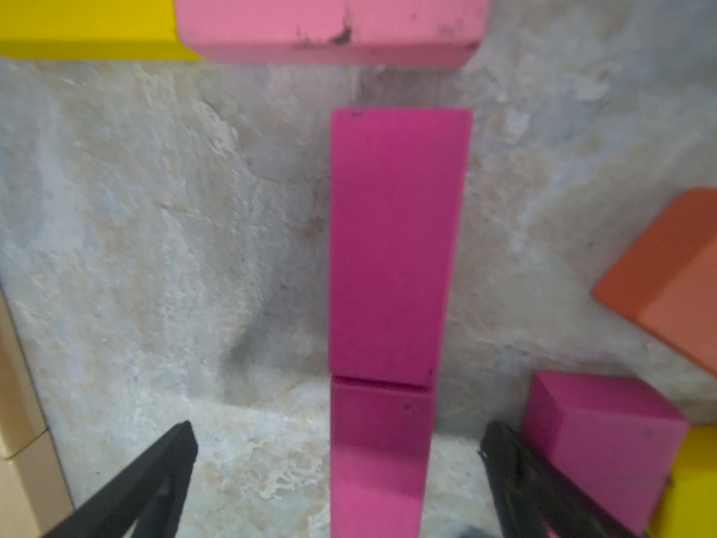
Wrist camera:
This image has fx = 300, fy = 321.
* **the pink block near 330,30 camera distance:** 5.9 centimeters
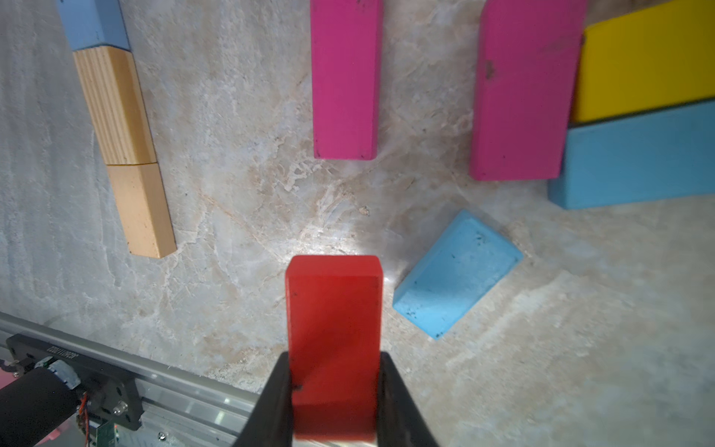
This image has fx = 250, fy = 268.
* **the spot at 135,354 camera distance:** 24.1 centimeters
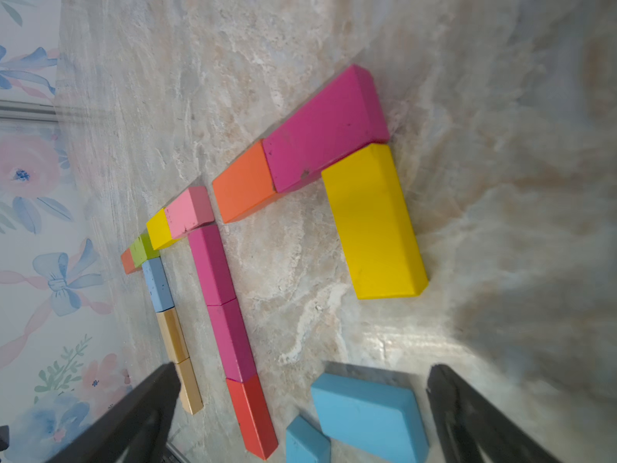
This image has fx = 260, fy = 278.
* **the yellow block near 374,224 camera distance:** 10.8 centimeters
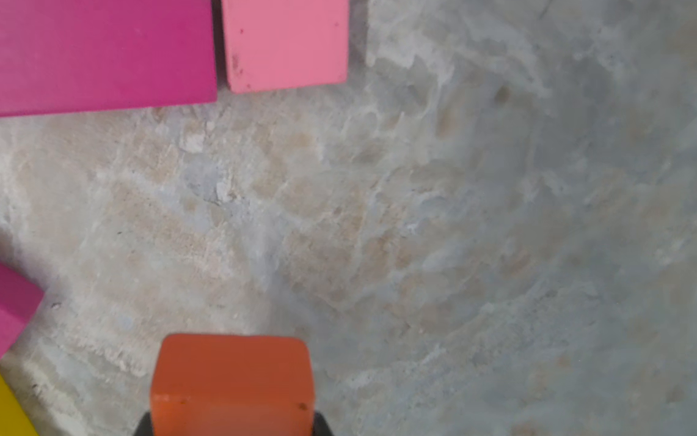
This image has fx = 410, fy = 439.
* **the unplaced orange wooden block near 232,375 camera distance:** 7.4 centimeters
